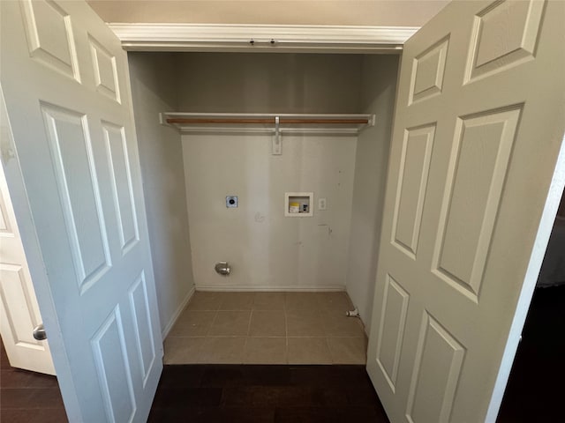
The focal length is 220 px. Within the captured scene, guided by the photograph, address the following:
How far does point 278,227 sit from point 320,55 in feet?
5.54

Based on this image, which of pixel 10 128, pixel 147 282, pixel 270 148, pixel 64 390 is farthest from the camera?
pixel 270 148

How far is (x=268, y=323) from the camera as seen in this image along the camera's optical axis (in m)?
2.04

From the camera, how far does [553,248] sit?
234cm

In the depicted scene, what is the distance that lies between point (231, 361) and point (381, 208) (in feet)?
5.24

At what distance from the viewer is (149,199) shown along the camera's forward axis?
63.4 inches

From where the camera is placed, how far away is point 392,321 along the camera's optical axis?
124cm

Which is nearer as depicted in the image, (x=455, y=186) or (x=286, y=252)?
(x=455, y=186)

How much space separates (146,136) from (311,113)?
1.43 metres

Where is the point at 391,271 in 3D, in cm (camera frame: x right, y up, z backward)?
(60, -33, -123)

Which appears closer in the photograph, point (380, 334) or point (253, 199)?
point (380, 334)

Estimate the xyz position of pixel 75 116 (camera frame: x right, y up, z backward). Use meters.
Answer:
(-0.72, 0.33, -0.78)

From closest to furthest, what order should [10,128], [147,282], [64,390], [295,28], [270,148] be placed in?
1. [10,128]
2. [64,390]
3. [295,28]
4. [147,282]
5. [270,148]

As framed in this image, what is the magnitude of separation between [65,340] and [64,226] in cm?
35

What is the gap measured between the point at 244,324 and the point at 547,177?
2099 mm

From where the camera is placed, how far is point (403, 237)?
111cm

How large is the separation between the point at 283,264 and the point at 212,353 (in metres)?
1.07

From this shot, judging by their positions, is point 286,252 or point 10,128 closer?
point 10,128

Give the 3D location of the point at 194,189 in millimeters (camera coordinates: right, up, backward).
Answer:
(-893, 220, -2277)

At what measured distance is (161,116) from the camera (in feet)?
5.78

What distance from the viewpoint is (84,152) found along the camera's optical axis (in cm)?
82

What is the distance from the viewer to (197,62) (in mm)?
2047

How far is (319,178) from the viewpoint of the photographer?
2258 millimetres
